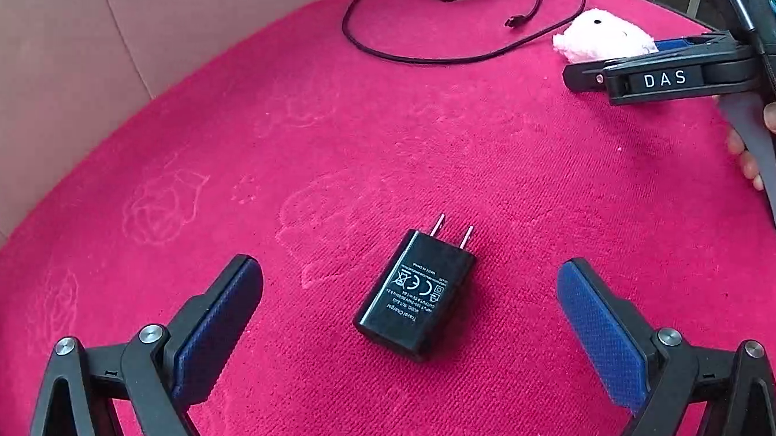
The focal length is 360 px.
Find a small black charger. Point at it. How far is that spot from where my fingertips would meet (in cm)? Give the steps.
Where the fingertips would meet: at (408, 258), depth: about 13.1 cm
Small black charger: at (417, 295), depth: about 11.6 cm
Forward = object depth - fingertip depth = 11.6 - 13.1 = -1.5 cm
Right of the fingertips: about 0.3 cm
Down from the fingertips: about 1.0 cm
Straight-line distance = sqrt(forward^2 + right^2 + down^2) = sqrt((-1.5)^2 + 0.3^2 + 1.0^2) = 1.8 cm
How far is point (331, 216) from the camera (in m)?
0.16
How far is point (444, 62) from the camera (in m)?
0.24
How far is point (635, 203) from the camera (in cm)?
15.9
